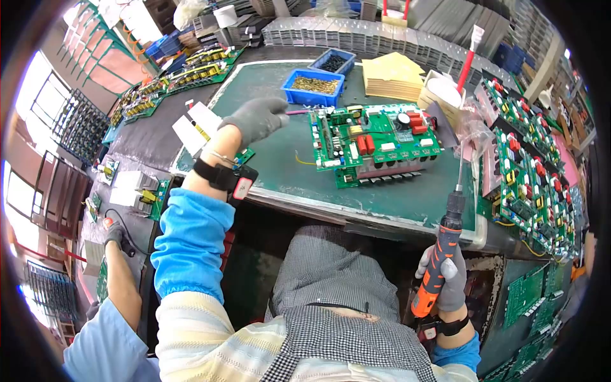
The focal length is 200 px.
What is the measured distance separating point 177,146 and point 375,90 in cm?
61.0

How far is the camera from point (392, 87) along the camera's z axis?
423 millimetres

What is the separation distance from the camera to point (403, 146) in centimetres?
29.6

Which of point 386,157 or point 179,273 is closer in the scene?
point 179,273

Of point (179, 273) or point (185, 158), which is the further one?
point (185, 158)

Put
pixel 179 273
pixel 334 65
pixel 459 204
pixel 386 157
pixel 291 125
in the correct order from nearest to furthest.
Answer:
pixel 179 273 < pixel 459 204 < pixel 386 157 < pixel 291 125 < pixel 334 65

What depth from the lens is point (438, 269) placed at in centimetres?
23.6

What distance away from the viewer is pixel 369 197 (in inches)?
14.65

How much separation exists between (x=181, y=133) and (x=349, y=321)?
53.0cm

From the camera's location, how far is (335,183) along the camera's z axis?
1.296ft

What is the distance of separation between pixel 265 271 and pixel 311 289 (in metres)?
0.771

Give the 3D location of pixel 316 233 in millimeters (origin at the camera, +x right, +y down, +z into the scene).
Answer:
(34, 124, 528)

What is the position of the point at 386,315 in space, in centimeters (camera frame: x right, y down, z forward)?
(18.3, 28.4, 34.0)

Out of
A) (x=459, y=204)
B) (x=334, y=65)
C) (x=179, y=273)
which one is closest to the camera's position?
(x=179, y=273)

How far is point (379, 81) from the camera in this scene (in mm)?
426

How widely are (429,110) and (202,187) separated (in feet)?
1.441

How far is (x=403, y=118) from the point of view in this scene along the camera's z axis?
28.3 centimetres

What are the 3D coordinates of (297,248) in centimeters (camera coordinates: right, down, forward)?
(-1.8, 16.7, 52.7)

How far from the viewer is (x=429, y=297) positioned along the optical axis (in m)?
0.242

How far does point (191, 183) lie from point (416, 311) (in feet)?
1.425

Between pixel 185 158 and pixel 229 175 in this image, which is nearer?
pixel 229 175

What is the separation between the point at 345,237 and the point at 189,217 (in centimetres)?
42.8

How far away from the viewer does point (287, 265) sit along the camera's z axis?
51.4 centimetres
